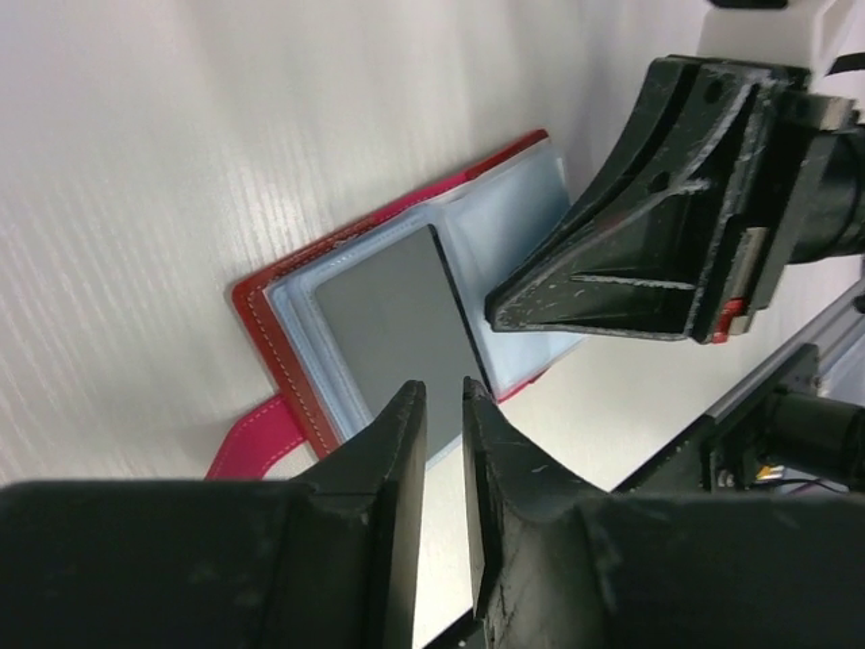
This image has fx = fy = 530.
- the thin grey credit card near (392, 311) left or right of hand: Left
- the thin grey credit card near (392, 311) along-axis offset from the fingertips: 5.3 cm
